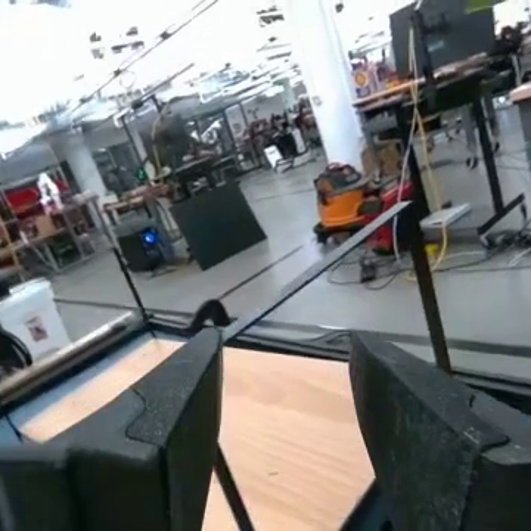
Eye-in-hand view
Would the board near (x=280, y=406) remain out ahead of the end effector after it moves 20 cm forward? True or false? True.
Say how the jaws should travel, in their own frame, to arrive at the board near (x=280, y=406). 2.1 cm to the right, 19.1 cm down and 23.6 cm forward.
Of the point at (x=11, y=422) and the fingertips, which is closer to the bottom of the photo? The point at (x=11, y=422).
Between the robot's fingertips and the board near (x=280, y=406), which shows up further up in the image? The robot's fingertips.
